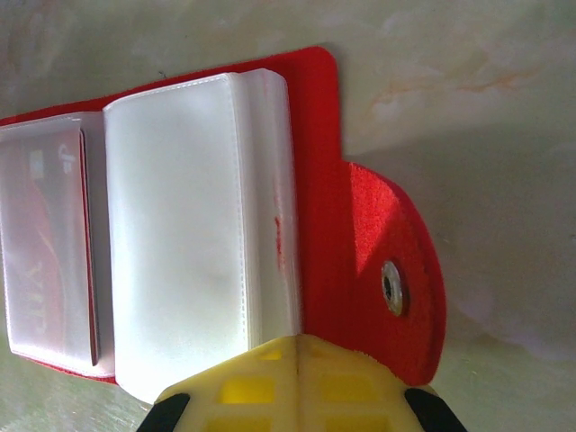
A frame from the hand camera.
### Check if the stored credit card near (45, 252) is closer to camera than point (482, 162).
nope

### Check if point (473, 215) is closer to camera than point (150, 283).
yep

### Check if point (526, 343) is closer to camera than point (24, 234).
yep

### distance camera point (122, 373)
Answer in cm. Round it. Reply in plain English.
11 cm, roughly.

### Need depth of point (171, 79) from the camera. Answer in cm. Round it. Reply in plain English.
About 12 cm from the camera.

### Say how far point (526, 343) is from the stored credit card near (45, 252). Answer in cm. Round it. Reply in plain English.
Estimated: 16 cm.

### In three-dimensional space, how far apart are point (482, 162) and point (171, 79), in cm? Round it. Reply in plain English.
roughly 10 cm

